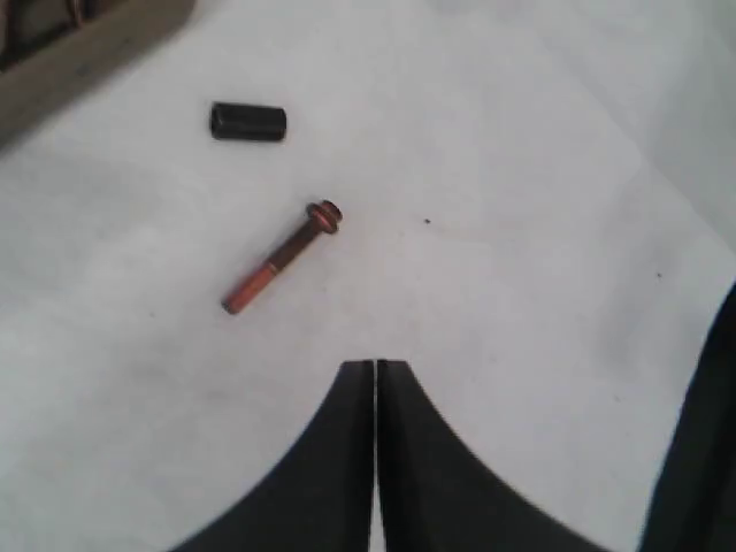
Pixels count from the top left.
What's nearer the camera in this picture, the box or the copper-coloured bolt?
the box
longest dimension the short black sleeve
4 centimeters
